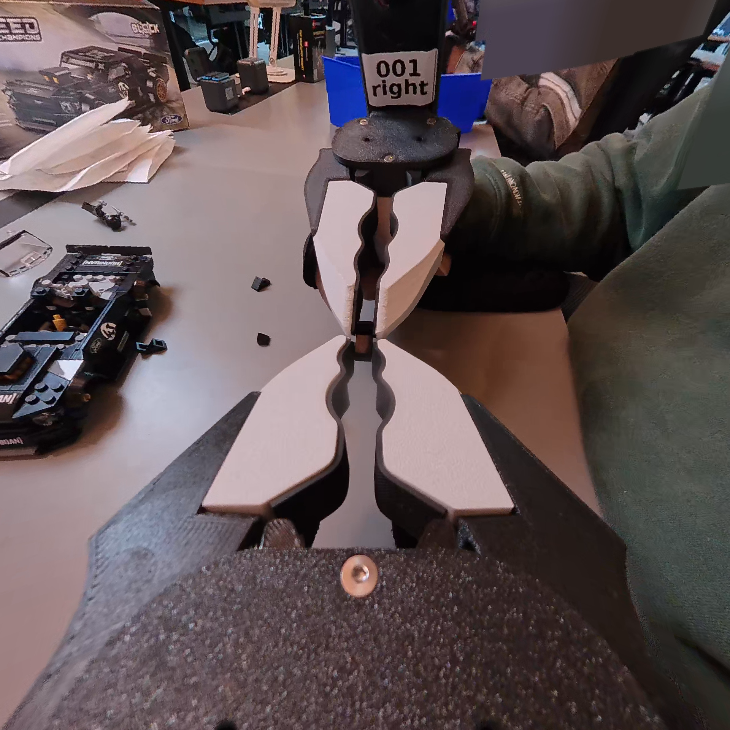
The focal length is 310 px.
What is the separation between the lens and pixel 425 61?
0.159 meters

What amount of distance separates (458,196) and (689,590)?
204 millimetres

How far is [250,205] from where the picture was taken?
381 mm

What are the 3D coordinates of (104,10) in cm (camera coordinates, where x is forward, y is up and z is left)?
(38.7, 44.8, 32.9)

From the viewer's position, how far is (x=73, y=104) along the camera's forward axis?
16.51 inches

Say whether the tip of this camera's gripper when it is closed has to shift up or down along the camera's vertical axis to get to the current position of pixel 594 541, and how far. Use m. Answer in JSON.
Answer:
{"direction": "down", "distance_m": 0.043}

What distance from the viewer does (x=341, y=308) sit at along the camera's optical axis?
0.139 m

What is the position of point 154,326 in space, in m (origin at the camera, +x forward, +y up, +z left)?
(0.243, 0.031, 0.166)

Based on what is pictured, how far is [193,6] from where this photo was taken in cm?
224.5

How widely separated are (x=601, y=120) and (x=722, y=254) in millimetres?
784

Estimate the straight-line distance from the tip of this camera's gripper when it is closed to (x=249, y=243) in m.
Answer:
0.251

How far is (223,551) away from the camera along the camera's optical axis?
5.5 cm

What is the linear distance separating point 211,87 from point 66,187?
0.454 m

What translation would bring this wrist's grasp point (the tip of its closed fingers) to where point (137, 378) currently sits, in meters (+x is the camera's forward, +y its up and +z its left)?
(0.068, -0.019, 0.156)

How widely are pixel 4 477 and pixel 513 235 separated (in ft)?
1.295

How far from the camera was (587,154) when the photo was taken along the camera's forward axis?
281 millimetres

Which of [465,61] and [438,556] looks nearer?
[438,556]

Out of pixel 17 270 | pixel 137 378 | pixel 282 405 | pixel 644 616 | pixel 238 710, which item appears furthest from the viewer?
pixel 17 270

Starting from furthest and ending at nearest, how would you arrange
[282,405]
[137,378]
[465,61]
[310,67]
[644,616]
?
[310,67] > [465,61] > [137,378] > [644,616] > [282,405]

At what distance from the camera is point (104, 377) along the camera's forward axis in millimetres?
196

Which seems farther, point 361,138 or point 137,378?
point 137,378

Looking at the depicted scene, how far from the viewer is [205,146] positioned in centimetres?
49.4

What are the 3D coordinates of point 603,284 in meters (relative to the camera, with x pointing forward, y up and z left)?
(0.242, 0.064, -0.188)

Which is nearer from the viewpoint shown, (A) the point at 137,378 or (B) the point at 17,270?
(A) the point at 137,378

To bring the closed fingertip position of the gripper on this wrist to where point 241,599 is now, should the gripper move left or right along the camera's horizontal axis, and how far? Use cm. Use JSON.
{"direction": "left", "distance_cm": 1.7}

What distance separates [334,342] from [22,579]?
0.180 metres

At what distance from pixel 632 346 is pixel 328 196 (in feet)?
0.695
